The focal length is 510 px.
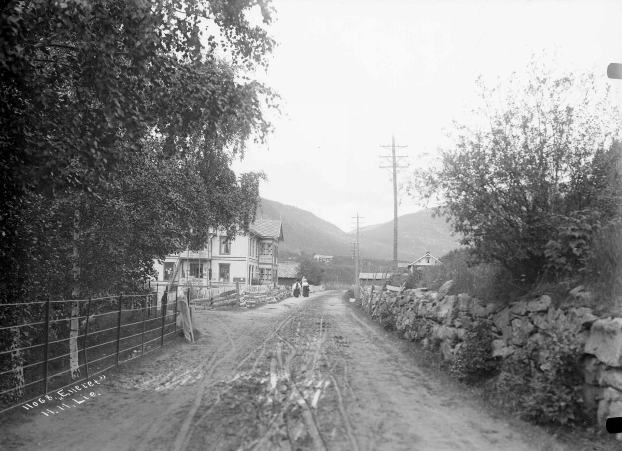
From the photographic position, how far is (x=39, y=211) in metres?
8.30

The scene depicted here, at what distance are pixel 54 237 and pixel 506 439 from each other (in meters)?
8.02

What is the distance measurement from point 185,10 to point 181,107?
1288mm

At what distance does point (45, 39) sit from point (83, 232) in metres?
4.70

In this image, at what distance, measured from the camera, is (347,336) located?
1562cm

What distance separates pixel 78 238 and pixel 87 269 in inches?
34.0

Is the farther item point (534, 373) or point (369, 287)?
point (369, 287)

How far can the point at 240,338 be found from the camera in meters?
15.0

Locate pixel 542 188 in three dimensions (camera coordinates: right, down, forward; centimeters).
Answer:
(355, -56, 784)

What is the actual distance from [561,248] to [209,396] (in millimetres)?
5450

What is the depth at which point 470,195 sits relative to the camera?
8.31 m

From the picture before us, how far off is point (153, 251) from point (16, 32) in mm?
7385

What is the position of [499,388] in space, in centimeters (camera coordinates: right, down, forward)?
(265, 229, 718)

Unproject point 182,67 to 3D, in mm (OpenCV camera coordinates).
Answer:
(-1686, -2074, 6715)

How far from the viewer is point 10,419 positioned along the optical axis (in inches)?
245

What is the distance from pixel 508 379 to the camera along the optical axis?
7066 mm

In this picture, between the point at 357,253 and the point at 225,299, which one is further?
the point at 357,253

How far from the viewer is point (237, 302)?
30.7 meters

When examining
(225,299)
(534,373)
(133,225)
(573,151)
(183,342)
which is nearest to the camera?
(534,373)

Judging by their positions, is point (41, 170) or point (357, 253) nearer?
point (41, 170)

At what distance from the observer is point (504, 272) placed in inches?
350

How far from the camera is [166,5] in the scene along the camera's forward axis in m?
6.51

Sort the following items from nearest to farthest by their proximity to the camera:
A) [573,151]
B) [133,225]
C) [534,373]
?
[534,373] < [573,151] < [133,225]
